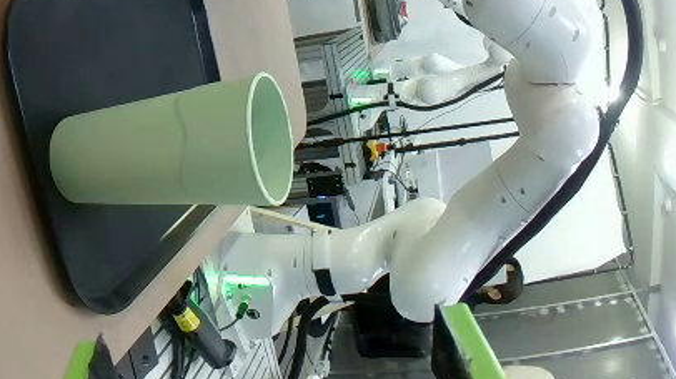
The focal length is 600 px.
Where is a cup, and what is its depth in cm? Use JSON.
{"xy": [212, 145], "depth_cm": 35.0}
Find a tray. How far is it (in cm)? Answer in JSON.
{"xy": [94, 37], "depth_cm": 47.1}
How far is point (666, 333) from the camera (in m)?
3.404
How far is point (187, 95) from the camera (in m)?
0.373
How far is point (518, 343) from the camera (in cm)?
363.5
